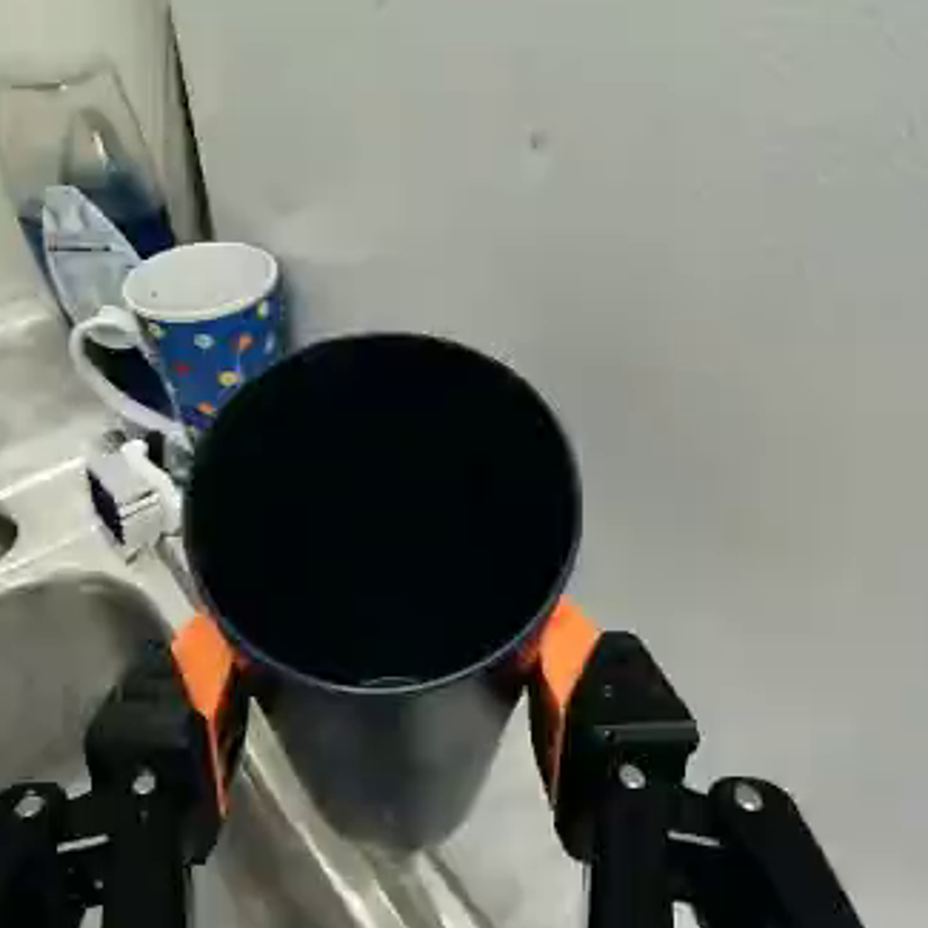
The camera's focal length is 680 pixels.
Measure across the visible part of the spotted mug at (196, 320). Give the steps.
True size ≈ 14.0 cm
Edge pixels: (112, 405), (266, 252)
Size in the image = √((266 − 112)² + (405 − 252)²) = 217 px
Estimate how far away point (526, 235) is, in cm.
23.4
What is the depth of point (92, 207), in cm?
38.9
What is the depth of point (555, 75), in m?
0.199
